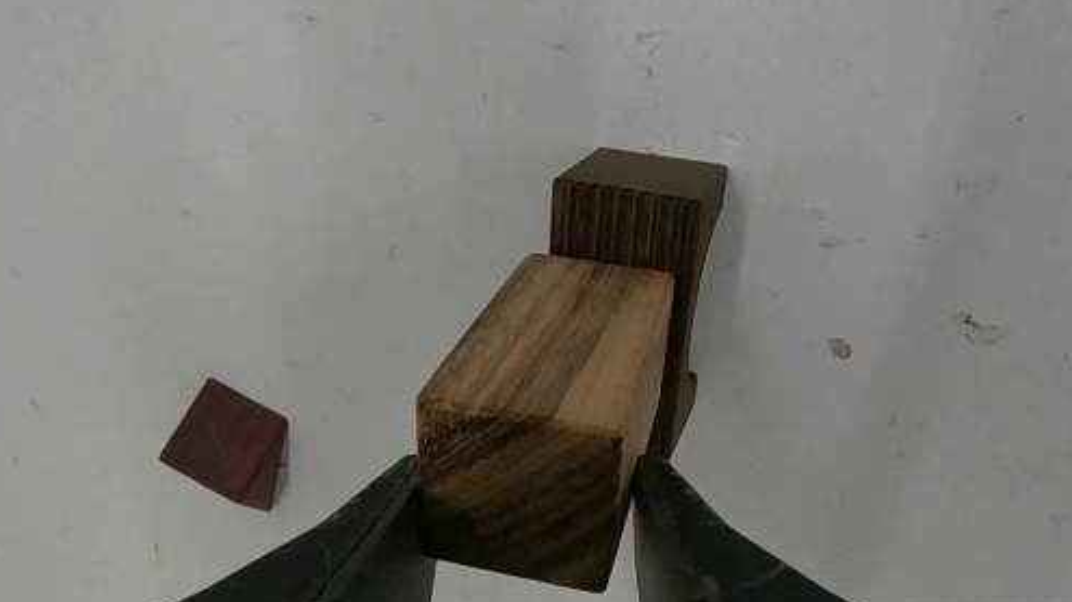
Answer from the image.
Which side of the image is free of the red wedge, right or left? right
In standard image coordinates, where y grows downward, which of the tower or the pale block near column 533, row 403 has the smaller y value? the tower
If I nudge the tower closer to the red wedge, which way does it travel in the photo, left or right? left
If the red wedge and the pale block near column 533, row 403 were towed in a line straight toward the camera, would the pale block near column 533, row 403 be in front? yes
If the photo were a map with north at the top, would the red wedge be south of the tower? yes
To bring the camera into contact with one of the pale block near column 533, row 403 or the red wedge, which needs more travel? the red wedge
